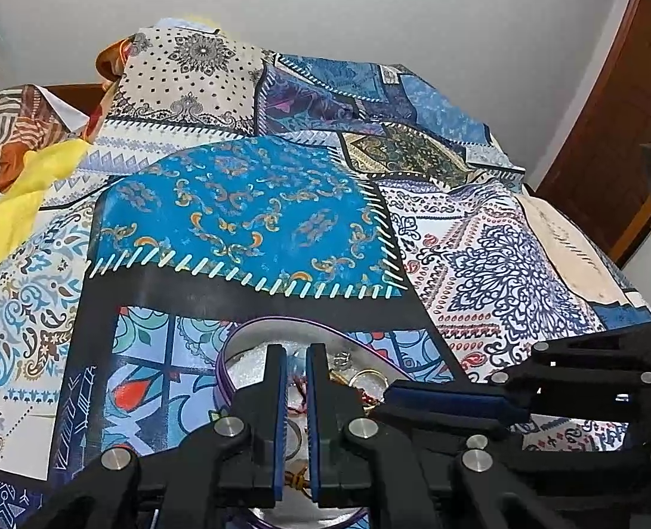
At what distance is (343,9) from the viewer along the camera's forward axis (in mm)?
1203

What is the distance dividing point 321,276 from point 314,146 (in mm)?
242

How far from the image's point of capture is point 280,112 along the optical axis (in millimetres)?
575

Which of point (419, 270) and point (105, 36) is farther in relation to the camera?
point (105, 36)

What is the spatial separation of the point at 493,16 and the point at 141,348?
1.877m

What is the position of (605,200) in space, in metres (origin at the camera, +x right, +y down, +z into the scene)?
(1.557, -0.348, 1.567)

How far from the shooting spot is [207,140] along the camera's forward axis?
467 millimetres

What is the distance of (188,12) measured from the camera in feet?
3.499

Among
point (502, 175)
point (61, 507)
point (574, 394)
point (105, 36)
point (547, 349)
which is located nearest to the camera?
point (61, 507)

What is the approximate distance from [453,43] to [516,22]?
0.400 meters

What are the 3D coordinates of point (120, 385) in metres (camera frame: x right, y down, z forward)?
(-0.097, 0.058, 0.148)

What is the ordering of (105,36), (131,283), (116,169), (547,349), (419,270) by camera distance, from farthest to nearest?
(105,36) > (116,169) > (419,270) > (131,283) > (547,349)

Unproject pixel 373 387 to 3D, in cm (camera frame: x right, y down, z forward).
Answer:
(2.4, 5.9, 17.1)

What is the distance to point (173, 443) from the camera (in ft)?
0.473

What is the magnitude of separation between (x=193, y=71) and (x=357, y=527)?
573 mm

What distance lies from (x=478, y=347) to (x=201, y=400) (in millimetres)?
159

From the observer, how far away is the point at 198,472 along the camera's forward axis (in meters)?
0.063

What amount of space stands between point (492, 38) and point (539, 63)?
38.1 cm

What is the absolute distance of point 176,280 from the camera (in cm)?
19.6

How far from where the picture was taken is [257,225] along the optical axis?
26.5 centimetres

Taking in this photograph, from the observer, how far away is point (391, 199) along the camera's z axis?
0.330m

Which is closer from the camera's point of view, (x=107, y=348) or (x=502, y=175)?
(x=107, y=348)

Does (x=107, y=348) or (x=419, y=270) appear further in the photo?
(x=419, y=270)
